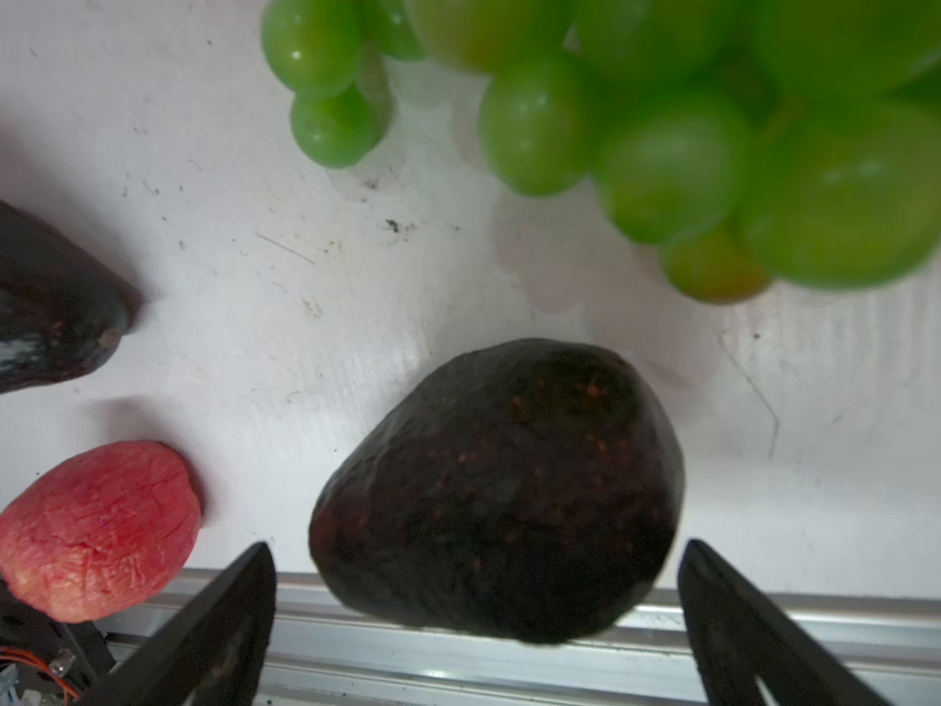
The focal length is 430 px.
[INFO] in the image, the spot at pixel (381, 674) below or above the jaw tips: below
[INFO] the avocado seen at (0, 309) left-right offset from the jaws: left: 5.1 inches
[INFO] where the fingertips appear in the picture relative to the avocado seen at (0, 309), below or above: below
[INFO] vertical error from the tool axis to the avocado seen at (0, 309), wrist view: up: 1.4 inches
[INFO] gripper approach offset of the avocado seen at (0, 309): 1.8 inches
